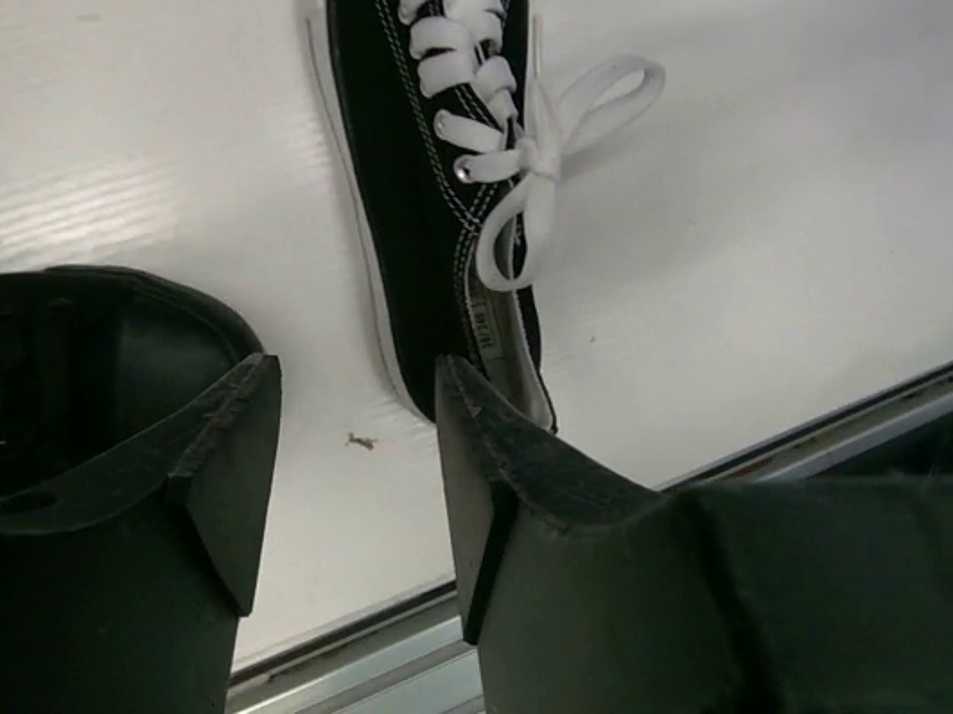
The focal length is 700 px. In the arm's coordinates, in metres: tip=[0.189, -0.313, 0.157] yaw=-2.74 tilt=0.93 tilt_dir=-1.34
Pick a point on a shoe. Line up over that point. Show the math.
Shoe: at (420, 22)
Spot straight below the gripper: (291, 338)
Error right in the picture: about 0.038 m
Error up in the picture: about 0.111 m
Picture right, in the arm's axes = (cos(yaw), sin(yaw)) = (cos(-2.74), sin(-2.74)) = (-0.920, -0.391)
Picture up, in the arm's axes = (-sin(yaw), cos(yaw)) = (0.391, -0.920)
Move = error right * picture right + error up * picture up = 0.038 * (-0.920, -0.391) + 0.111 * (0.391, -0.920) = (0.008, -0.117) m
New position = tip + move = (0.189, -0.313) + (0.008, -0.117) = (0.197, -0.430) m
Distance to move = sqrt(0.008^2 + (-0.117)^2) = 0.117 m
Already lined up (within 0.02 m)? 0.117 >= 0.02, so no
